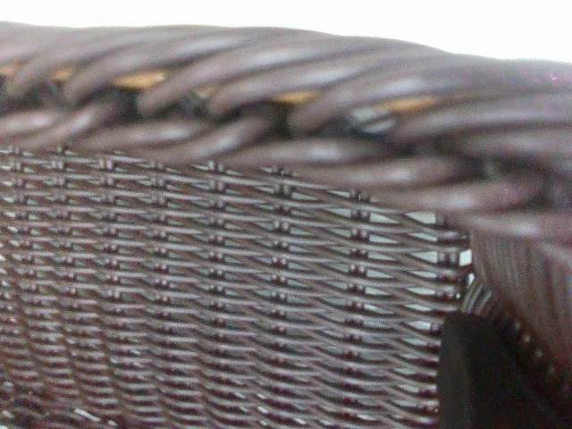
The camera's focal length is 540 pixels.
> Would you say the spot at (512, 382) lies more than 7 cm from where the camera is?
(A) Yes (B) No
(A)
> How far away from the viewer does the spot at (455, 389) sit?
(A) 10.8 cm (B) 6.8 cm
(A)
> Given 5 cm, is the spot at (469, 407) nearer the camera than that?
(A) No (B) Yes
(A)
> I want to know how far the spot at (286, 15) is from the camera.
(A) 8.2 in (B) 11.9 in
(A)
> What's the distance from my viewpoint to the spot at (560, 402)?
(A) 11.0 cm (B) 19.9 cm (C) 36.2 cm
(A)
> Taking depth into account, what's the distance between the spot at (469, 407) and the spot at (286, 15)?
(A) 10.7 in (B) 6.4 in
(B)
